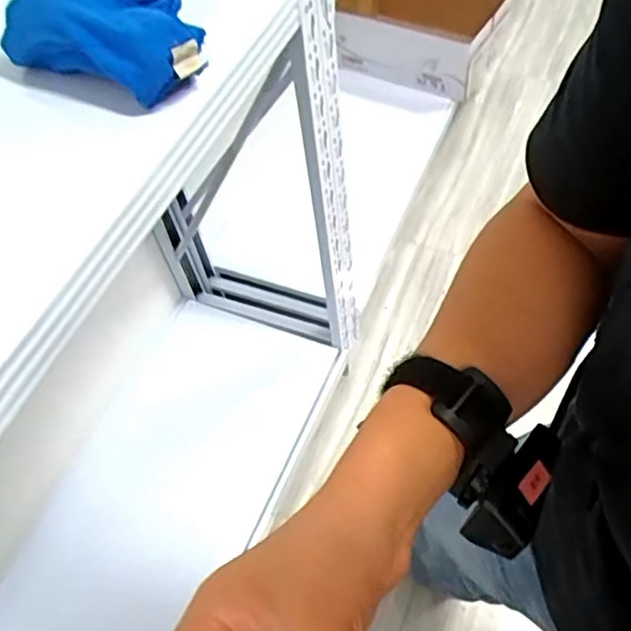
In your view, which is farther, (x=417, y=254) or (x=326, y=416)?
(x=417, y=254)

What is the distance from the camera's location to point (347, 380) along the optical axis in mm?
1454

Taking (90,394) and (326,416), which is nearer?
(90,394)

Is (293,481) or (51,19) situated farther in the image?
(293,481)

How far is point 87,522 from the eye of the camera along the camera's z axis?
4.374ft

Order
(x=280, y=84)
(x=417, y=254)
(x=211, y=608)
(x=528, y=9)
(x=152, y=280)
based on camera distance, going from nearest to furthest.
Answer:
(x=211, y=608) → (x=280, y=84) → (x=152, y=280) → (x=417, y=254) → (x=528, y=9)

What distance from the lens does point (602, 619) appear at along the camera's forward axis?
367 mm

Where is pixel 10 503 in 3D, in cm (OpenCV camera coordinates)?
(-57.6, 35.7, 120.7)

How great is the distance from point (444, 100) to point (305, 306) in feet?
2.679

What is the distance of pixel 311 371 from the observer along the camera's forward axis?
1482 millimetres

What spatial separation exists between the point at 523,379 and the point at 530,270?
5.8cm

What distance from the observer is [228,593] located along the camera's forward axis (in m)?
0.254

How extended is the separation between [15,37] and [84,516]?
39.09 inches

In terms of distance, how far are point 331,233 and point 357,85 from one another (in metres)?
0.766

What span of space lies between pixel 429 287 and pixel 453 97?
59.2cm

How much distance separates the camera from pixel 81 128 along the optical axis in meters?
0.651

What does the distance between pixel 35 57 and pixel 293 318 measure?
2.766 ft

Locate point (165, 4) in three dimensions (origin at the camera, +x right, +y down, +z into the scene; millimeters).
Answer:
(-146, -303, 632)

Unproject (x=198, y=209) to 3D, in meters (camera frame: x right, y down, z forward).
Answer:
(-0.222, -0.202, 1.224)

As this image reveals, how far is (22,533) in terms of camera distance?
1247 mm

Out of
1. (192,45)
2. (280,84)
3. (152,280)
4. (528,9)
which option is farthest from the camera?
(528,9)

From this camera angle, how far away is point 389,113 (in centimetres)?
175.2

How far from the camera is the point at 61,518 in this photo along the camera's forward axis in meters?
1.296
